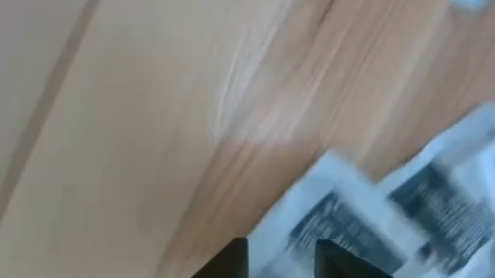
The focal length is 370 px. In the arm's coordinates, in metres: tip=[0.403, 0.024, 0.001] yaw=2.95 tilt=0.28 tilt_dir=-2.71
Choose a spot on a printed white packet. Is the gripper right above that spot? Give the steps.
Printed white packet: at (321, 216)
Where the gripper would land: (273, 242)
Offset right in the picture ≈ 0.016 m
Offset up in the picture ≈ 0.008 m
Picture right, in the arm's axes = (cos(yaw), sin(yaw)) = (cos(2.95), sin(2.95)) = (-0.982, 0.190)
Picture up, in the arm's axes = (-sin(yaw), cos(yaw)) = (-0.190, -0.982)
Move = offset right * picture right + offset up * picture up = 0.016 * (-0.982, 0.190) + 0.008 * (-0.190, -0.982) = (-0.017, -0.005) m
Target = tip + move = (0.403, 0.024) + (-0.017, -0.005) = (0.386, 0.019) m
Distance to move = sqrt((-0.017)^2 + (-0.005)^2) = 0.018 m
Lined up (within 0.02 m)? 0.018 < 0.02, so yes
